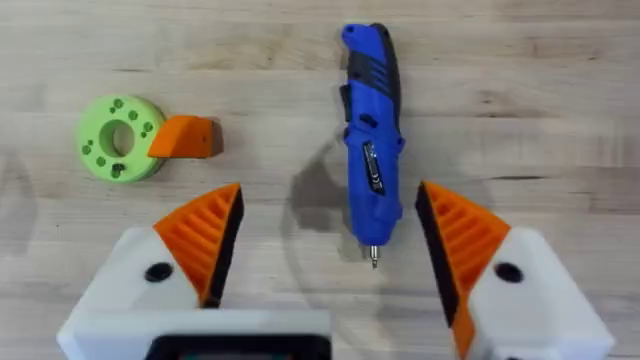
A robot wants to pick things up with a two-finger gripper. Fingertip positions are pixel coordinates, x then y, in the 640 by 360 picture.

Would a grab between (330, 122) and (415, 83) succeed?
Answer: Yes

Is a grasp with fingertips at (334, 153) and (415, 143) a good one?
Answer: Yes

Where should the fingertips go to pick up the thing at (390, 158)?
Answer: [[333, 139], [414, 132]]

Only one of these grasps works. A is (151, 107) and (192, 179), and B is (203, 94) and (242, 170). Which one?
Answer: A

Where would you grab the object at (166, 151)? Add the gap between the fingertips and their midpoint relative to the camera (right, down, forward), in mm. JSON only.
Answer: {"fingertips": [[145, 111], [210, 169]], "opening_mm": 77, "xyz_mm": [-128, -30, 318]}

